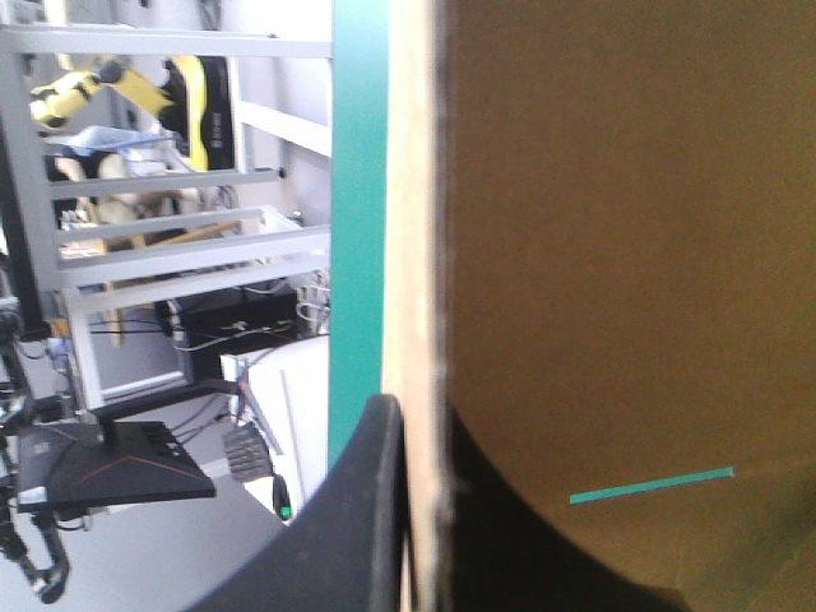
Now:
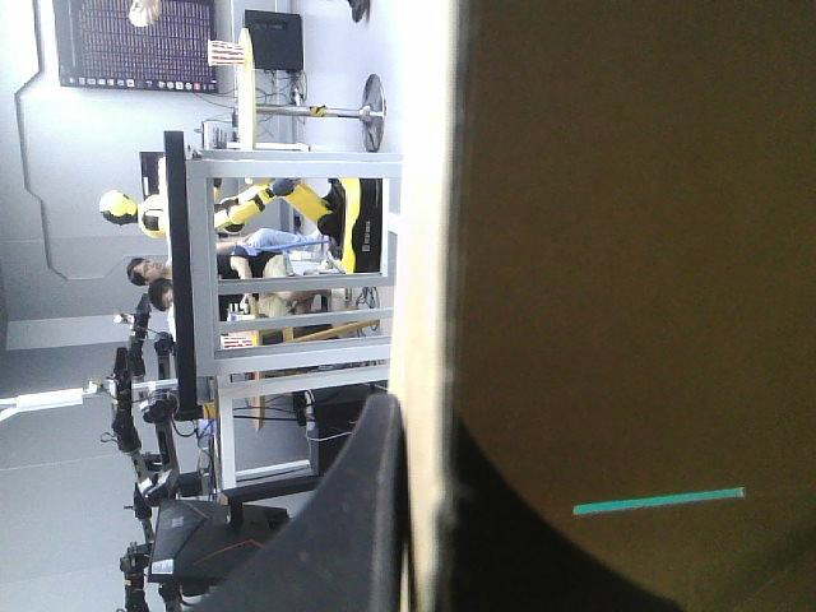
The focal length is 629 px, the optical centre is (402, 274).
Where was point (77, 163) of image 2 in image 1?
out of view
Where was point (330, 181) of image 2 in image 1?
[166, 66]
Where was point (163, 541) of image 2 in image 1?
[29, 469]
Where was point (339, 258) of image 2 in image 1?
[187, 155]
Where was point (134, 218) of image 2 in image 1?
out of view
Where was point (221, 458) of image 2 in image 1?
[81, 377]
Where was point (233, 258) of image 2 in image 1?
[62, 159]
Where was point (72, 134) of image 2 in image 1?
out of view
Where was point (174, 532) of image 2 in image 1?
[39, 459]
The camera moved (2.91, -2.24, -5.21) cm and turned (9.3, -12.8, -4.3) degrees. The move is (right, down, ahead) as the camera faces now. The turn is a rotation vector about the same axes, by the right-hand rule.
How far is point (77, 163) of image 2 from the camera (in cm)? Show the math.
Match in image 1: out of view, so can't triangulate
Depth by eye ≈ 413.4 cm
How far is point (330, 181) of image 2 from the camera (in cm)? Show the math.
Match in image 1: (166, 66)
Lens distortion: small
Corrected for the turn = (166, 66) rotated by (-9.3, 12.8, 4.3) degrees = (333, 172)
Shift in y = 172 - 181 = -9 px, too small to triangulate
Depth by eye ≈ 277.1 cm
